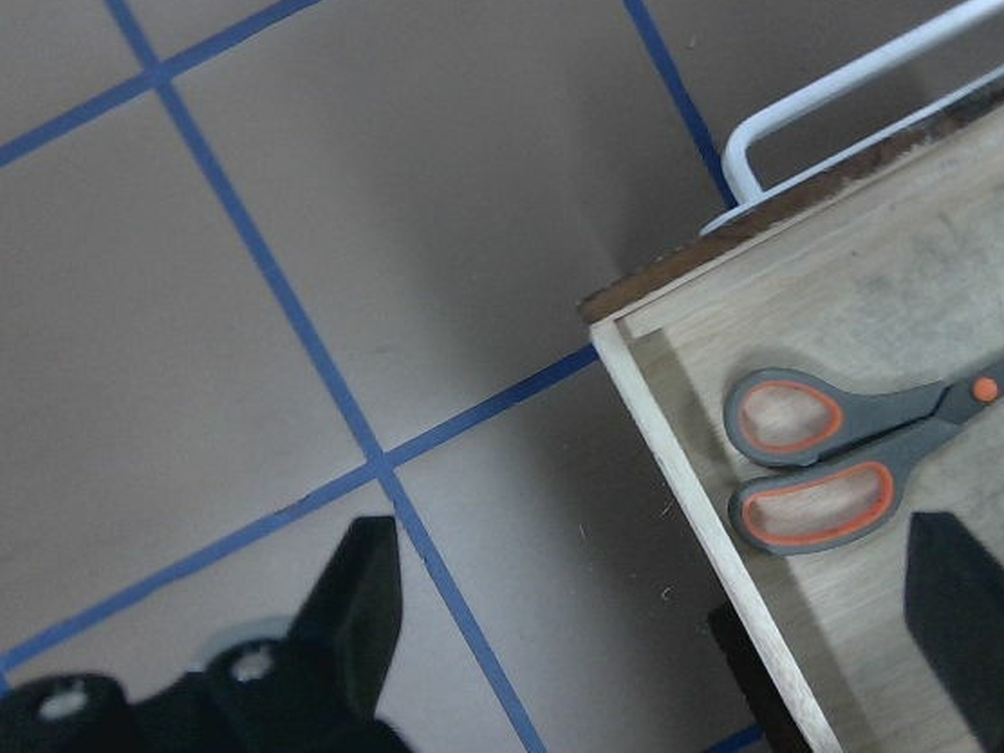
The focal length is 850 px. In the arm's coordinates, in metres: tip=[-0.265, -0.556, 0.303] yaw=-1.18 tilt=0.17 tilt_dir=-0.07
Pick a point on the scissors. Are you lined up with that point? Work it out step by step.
Scissors: at (856, 446)
Where the gripper would land: (587, 365)
Offset right in the image ≈ 0.096 m
Offset up in the image ≈ -0.021 m
Image right, in the arm's axes = (cos(yaw), sin(yaw)) = (cos(-1.18), sin(-1.18)) = (0.381, -0.925)
Image up, in the arm's axes = (-sin(yaw), cos(yaw)) = (0.925, 0.381)
Move = offset right · image right + offset up · image up = 0.096 · (0.381, -0.925) + (-0.021) · (0.925, 0.381) = (0.017, -0.097) m
New position = tip + move = (-0.265, -0.556) + (0.017, -0.097) = (-0.248, -0.653) m
Distance to move = √(0.017² + (-0.097)²) = 0.098 m
Lined up (within 0.02 m)? 0.098 ≥ 0.02, so no
